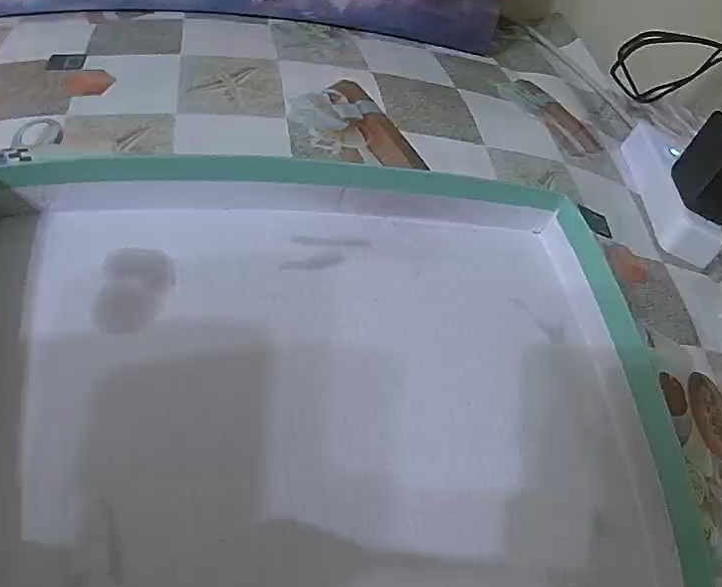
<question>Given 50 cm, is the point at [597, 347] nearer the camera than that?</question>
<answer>yes</answer>
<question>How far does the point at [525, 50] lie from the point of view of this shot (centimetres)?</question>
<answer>approx. 52.2 cm</answer>
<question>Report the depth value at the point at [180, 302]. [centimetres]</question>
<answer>approx. 24.7 cm</answer>
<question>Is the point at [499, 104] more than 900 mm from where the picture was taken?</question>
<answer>no</answer>
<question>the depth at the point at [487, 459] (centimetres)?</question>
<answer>approx. 24.1 cm</answer>
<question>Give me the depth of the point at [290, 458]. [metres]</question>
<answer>approx. 0.217 m</answer>
